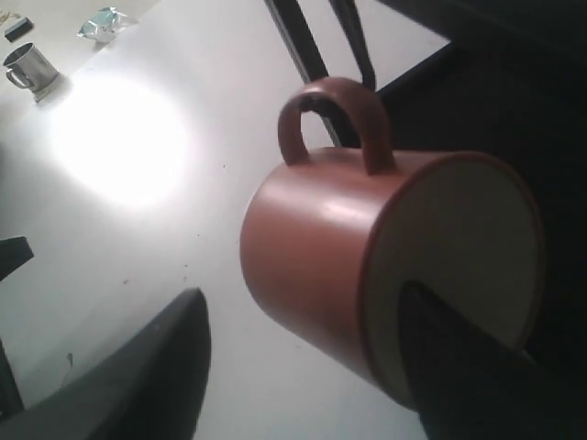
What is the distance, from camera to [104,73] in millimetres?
916

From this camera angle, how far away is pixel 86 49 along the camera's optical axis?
1.03 metres

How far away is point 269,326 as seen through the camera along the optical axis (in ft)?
1.39

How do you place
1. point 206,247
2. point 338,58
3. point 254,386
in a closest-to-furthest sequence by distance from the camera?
point 254,386
point 206,247
point 338,58

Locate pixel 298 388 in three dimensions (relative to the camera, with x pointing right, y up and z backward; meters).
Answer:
(0.005, -0.156, -0.377)

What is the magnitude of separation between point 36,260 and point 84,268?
9.4 cm

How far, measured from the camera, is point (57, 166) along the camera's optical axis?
2.454 feet

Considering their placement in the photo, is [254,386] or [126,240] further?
[126,240]

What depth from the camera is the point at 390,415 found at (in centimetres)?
33.8

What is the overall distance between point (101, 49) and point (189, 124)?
1.525 ft

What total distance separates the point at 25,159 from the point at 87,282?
0.38 metres

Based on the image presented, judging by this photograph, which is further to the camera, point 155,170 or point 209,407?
point 155,170

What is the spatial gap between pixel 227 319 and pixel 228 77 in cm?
43.0

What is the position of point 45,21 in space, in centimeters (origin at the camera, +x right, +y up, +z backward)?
(-69.7, 50.4, -128.7)

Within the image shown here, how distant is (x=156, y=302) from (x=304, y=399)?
204 millimetres

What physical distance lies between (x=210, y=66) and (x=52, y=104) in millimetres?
367

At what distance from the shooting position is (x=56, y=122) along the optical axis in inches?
33.53

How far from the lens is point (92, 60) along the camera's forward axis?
3.223ft

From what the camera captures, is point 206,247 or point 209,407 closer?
point 209,407

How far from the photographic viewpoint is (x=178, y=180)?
612 millimetres

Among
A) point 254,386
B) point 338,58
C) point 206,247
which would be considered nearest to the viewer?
point 254,386

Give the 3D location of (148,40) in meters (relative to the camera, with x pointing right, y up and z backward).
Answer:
(-0.297, 0.328, -0.938)

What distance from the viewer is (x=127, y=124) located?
29.74 inches
